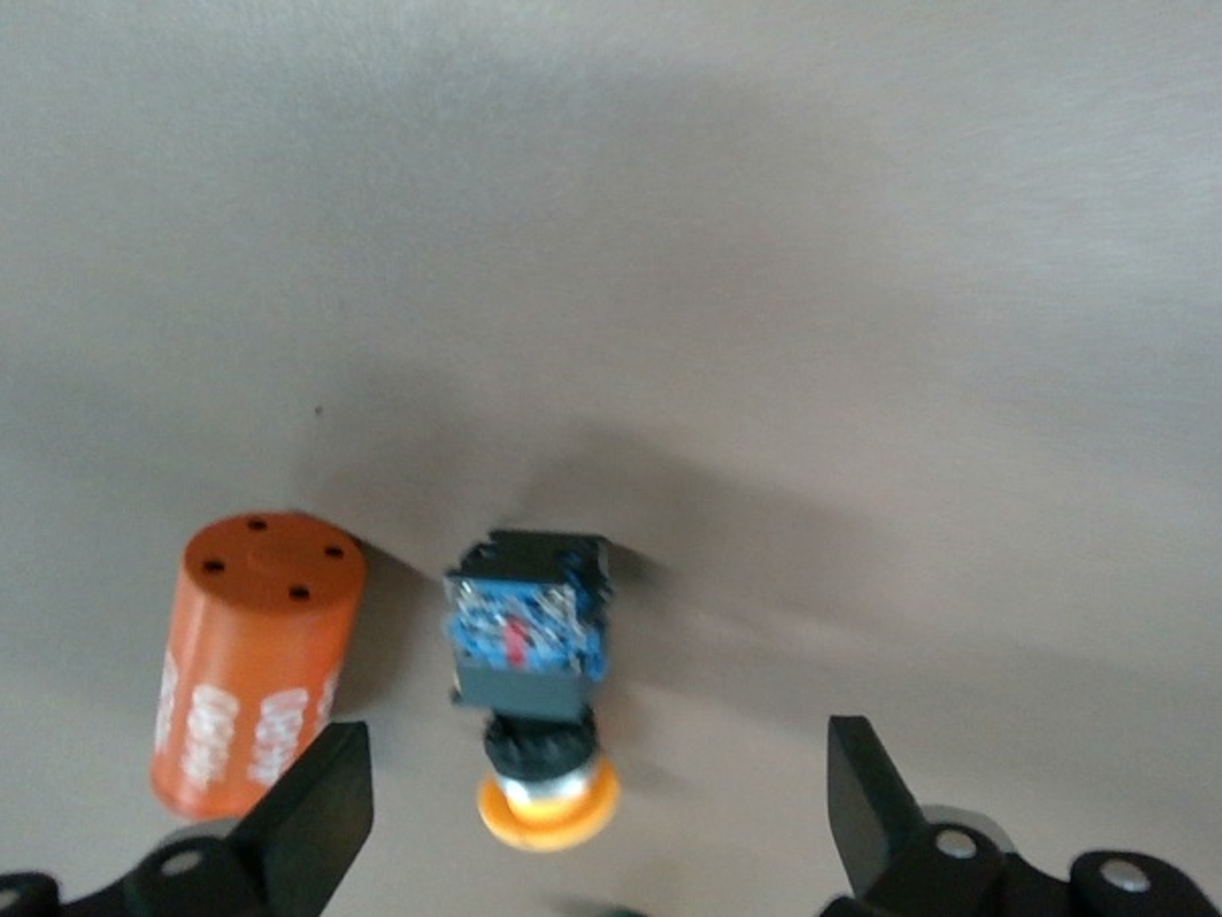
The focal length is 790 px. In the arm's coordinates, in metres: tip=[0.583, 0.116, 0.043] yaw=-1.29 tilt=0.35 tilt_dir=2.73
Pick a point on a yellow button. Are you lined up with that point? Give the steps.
Yellow button: at (532, 685)
Going straight down, the gripper lands at: (658, 604)
Offset right in the image: about -0.026 m
Offset up in the image: about -0.009 m
Image right, in the arm's axes = (cos(yaw), sin(yaw)) = (cos(-1.29), sin(-1.29)) = (0.277, -0.961)
Image up, in the arm's axes = (-sin(yaw), cos(yaw)) = (0.961, 0.277)
Move = offset right * image right + offset up * image up = -0.026 * (0.277, -0.961) + (-0.009) * (0.961, 0.277) = (-0.016, 0.022) m
Target = tip + move = (0.583, 0.116) + (-0.016, 0.022) = (0.567, 0.138) m
Length of the move = sqrt((-0.016)^2 + 0.022^2) = 0.027 m
Lined up (within 0.02 m)? 0.027 >= 0.02, so no
